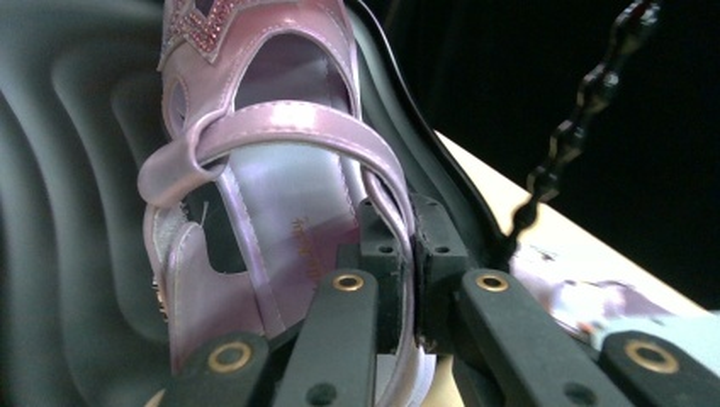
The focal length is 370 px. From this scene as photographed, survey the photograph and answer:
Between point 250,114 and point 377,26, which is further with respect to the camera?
point 377,26

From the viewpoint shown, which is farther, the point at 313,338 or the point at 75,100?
the point at 75,100

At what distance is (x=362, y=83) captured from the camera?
0.927 feet

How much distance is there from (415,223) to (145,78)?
189 millimetres

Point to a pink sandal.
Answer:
(281, 170)

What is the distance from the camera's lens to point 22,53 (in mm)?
187

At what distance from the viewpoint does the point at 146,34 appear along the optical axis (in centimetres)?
21.5

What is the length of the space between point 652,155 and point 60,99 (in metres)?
1.118

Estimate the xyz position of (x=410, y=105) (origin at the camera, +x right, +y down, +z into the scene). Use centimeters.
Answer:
(3.8, -7.6, 28.4)

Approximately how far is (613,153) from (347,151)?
1.118 meters

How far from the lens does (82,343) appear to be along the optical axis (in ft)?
0.493

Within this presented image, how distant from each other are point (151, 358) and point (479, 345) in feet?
0.490

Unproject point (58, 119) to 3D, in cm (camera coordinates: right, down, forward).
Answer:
(-14.9, -4.2, 18.1)

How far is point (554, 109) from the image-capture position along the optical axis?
109.1cm

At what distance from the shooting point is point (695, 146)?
2.682 feet

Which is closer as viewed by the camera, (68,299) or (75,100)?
(68,299)

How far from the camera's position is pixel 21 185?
163mm

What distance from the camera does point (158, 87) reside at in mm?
205
